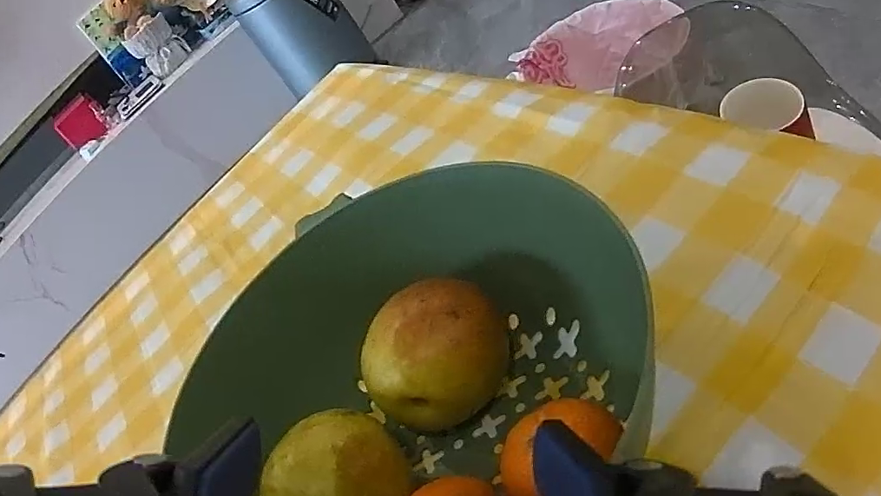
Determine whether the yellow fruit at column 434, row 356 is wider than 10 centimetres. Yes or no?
No
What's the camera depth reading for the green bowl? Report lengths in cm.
25.1
